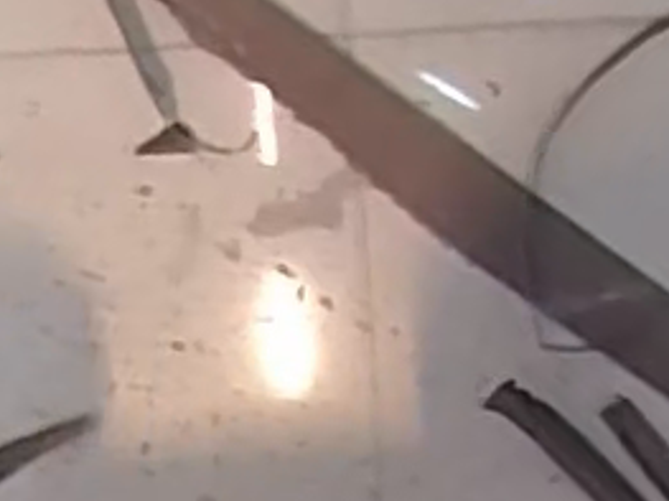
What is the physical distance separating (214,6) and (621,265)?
0.680 feet

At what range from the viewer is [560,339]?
682 mm

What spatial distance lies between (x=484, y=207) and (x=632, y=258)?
6.8cm

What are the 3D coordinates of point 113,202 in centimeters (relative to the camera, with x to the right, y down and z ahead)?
(-9.6, -2.1, 69.7)

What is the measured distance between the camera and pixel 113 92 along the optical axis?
27.08 inches

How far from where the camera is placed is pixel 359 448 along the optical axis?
0.704 meters

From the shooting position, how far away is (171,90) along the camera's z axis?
0.685 meters

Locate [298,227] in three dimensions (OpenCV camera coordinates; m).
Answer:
(-0.015, -0.010, 0.682)

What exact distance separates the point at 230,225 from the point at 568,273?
148mm

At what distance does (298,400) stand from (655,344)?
15.9cm

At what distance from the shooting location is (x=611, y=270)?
2.220 ft

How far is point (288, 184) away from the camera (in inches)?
26.65

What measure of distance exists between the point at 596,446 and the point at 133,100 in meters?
0.249

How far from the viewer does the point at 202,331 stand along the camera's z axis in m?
0.693

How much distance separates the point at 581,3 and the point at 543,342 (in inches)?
5.80

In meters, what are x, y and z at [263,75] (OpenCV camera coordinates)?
(-0.030, -0.074, 0.674)

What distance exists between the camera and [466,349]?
2.267ft

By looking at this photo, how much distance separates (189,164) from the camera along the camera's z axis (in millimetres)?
690
